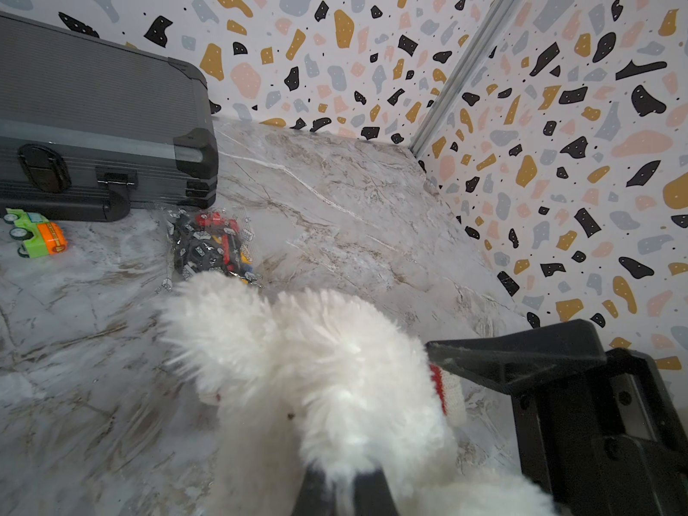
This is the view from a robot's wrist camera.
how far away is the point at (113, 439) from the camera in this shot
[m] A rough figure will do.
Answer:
Somewhere near 0.25m.
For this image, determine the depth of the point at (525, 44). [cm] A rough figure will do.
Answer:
About 65cm from the camera.
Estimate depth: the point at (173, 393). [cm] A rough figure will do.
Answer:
I'd estimate 28cm.
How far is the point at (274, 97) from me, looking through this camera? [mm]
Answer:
It's roughly 619mm from the lens.
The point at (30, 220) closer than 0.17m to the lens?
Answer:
no
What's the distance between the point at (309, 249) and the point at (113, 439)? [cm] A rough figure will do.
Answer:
Roughly 31cm in a straight line.
